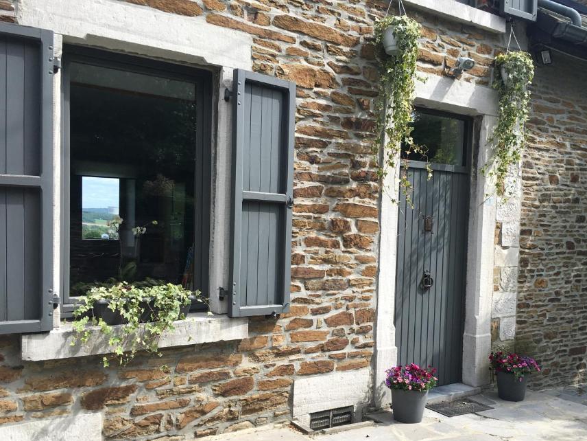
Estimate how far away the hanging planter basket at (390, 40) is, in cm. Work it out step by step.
Edges: (390, 25), (392, 56)
Real size ≈ 23.5 cm
Size in the image = √((392 − 390)² + (56 − 25)²) = 31 px
Focal length ≈ 590 px
Depth = focal length × real size ÷ size in the image = 590 × 23.5 ÷ 31 = 447.3 cm
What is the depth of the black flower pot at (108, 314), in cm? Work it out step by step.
Edges: (94, 303), (123, 323)
Real size ≈ 22.3 cm
Size in the image = √((123 − 94)² + (323 − 303)²) = 35 px
Depth = focal length × real size ÷ size in the image = 590 × 22.3 ÷ 35 = 375.9 cm
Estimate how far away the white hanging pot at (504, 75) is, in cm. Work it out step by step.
Edges: (503, 64), (506, 85)
Real size ≈ 19.7 cm
Size in the image = √((506 − 503)² + (85 − 64)²) = 21 px
Depth = focal length × real size ÷ size in the image = 590 × 19.7 ÷ 21 = 553.5 cm
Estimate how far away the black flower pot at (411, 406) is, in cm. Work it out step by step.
Edges: (391, 406), (425, 406)
Real size ≈ 27.6 cm
Size in the image = 425 − 391 = 34 px
Depth = focal length × real size ÷ size in the image = 590 × 27.6 ÷ 34 = 478.9 cm
